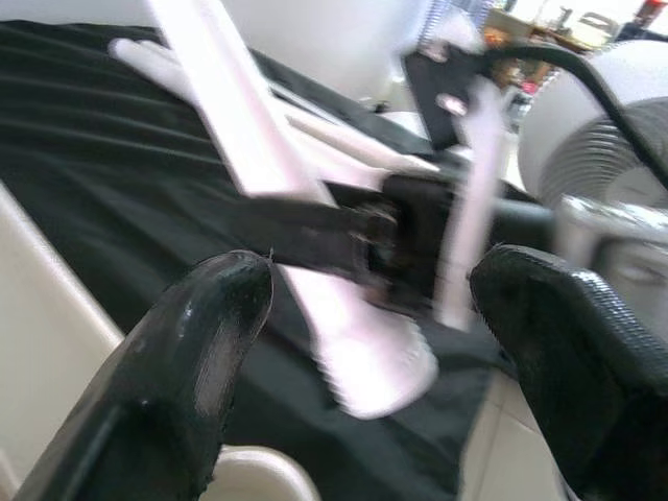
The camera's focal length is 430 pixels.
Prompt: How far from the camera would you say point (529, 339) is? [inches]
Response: The depth is 3.1 inches.

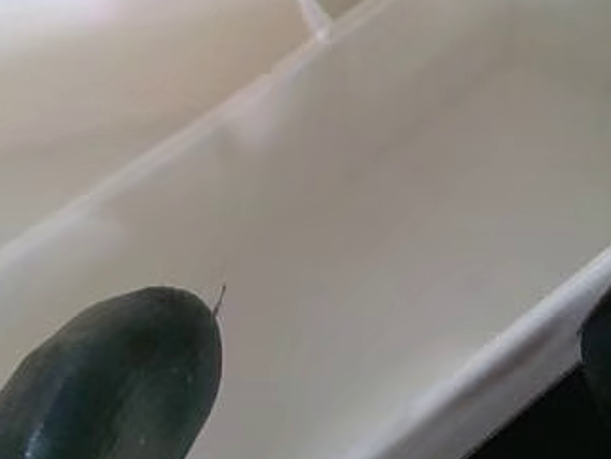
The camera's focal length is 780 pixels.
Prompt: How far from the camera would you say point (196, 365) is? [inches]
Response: The depth is 3.6 inches.

